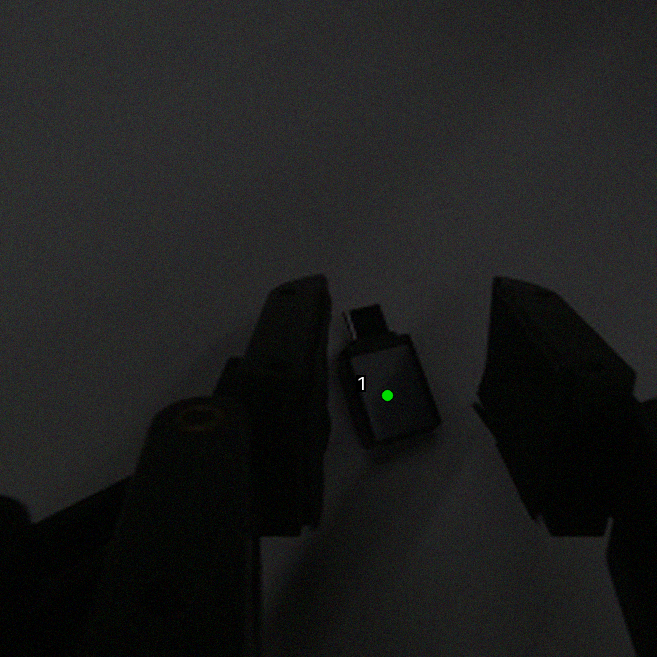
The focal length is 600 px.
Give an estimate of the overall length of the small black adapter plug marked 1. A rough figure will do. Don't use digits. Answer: Three centimetres
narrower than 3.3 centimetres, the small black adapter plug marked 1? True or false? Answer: True
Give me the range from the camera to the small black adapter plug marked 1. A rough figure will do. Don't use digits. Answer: Eleven centimetres
